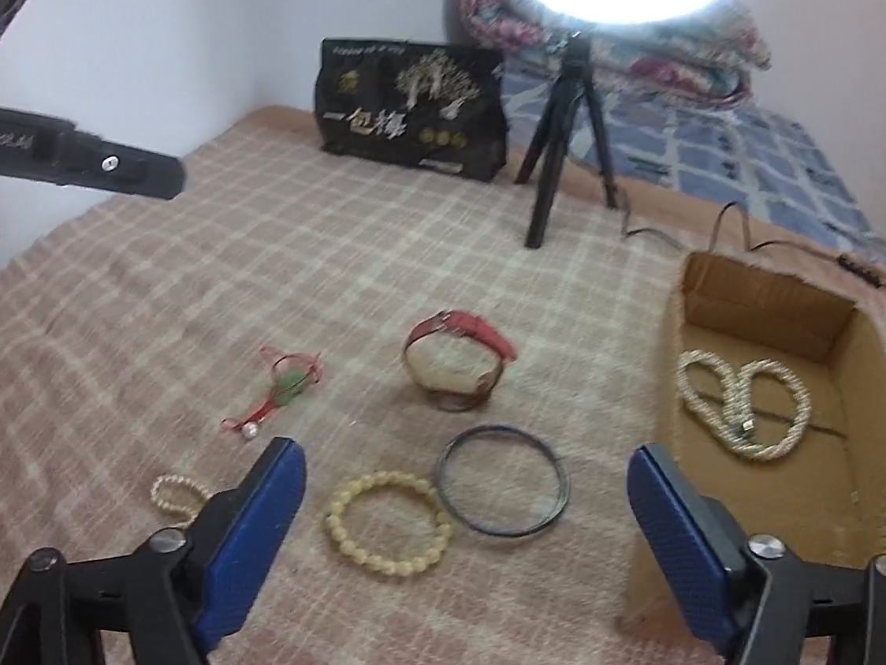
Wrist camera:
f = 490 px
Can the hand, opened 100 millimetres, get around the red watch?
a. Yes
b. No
a
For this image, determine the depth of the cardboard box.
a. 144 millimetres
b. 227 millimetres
b
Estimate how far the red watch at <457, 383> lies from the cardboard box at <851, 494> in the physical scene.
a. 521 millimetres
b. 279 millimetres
b
